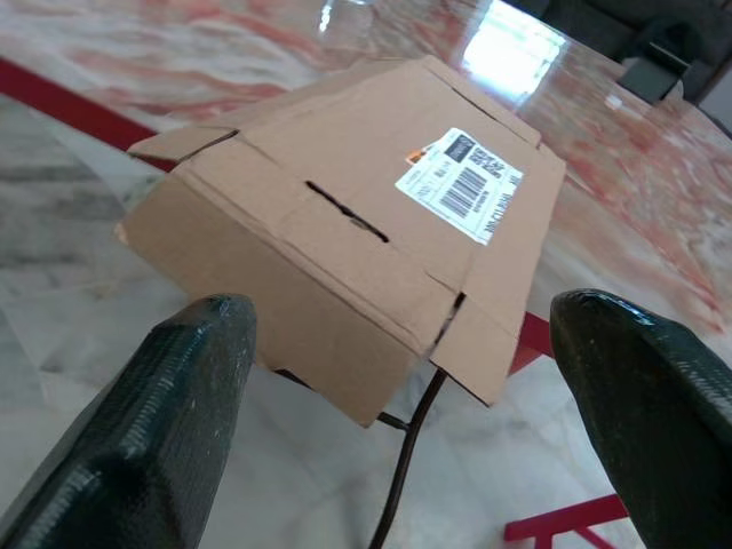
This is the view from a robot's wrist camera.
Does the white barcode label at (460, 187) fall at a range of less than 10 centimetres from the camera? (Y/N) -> N
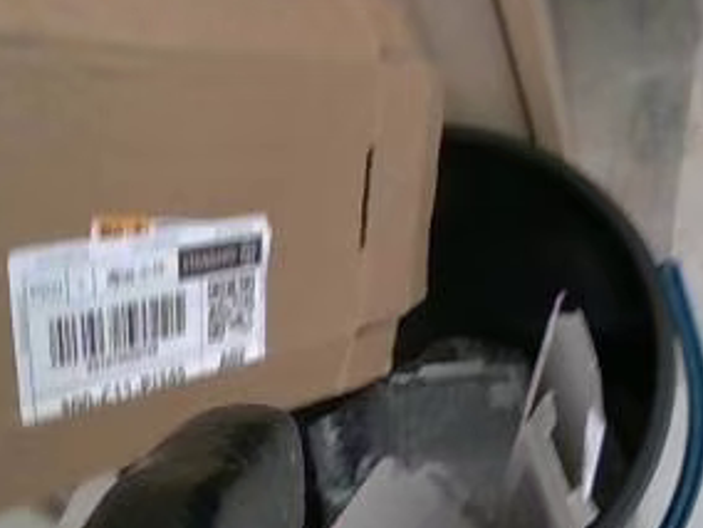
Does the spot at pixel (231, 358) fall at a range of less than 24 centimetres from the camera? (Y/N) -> N
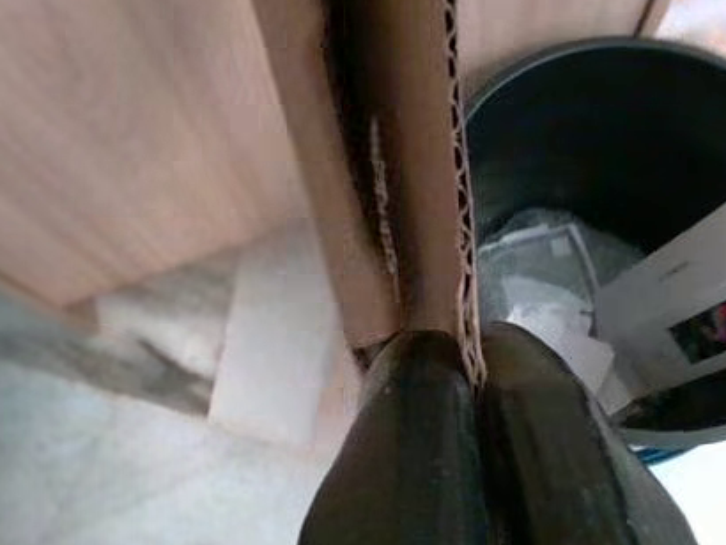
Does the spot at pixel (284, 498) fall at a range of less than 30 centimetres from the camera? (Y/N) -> N
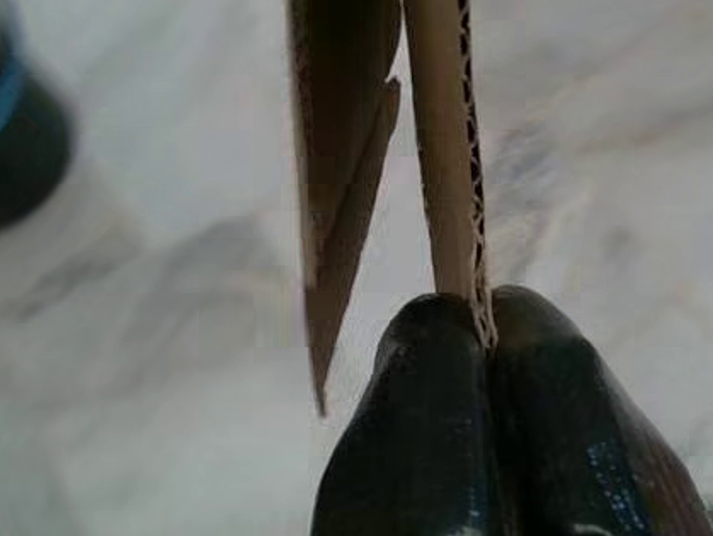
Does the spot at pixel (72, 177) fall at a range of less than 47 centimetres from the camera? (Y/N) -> N
